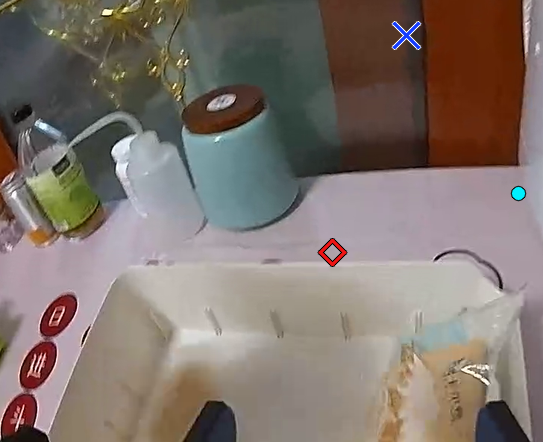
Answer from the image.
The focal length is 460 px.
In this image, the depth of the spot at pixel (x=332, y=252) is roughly forty-five centimetres.
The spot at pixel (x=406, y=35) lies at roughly forty-six centimetres from the camera.
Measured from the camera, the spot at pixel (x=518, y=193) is forty-five centimetres away.
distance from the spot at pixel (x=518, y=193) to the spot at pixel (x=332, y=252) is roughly twenty-two centimetres
